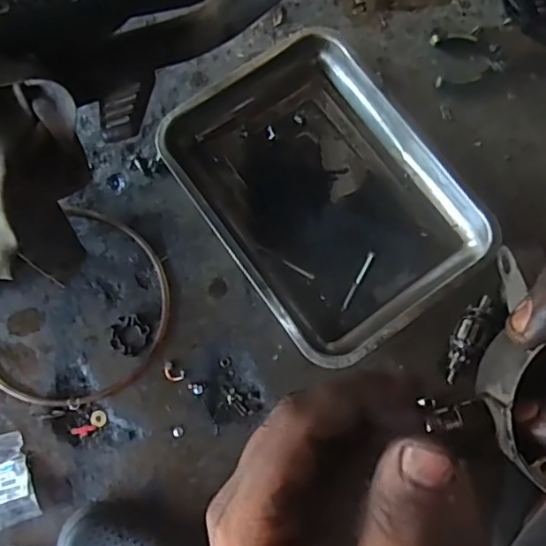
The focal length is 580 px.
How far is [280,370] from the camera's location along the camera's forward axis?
2.049ft

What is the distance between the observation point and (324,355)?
0.596 metres

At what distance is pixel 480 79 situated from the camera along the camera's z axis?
705mm

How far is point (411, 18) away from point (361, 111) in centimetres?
15.5

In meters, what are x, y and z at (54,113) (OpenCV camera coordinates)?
(-0.135, -0.098, 0.356)

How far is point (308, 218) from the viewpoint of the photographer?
66.8 cm

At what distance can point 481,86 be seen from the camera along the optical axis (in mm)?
705

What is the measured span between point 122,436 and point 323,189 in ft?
1.162

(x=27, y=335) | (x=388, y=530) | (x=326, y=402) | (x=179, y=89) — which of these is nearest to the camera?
(x=388, y=530)

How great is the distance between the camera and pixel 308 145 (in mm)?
685

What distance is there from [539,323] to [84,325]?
0.548 m

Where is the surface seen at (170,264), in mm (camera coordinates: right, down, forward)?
(-115, -9, 652)

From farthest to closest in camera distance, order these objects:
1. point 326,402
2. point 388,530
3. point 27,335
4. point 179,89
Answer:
point 179,89 → point 27,335 → point 326,402 → point 388,530

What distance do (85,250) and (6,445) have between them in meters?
0.222

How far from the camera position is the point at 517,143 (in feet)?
2.274

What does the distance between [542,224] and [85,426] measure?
1.846ft

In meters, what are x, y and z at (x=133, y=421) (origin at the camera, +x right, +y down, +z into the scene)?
(-0.149, 0.159, 0.615)

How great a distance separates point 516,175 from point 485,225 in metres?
0.100

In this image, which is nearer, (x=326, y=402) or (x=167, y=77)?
(x=326, y=402)

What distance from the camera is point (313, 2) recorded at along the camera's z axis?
724 millimetres

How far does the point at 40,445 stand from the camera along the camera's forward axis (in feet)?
1.981

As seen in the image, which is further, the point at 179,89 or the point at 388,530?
the point at 179,89

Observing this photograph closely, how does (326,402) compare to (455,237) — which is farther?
(455,237)
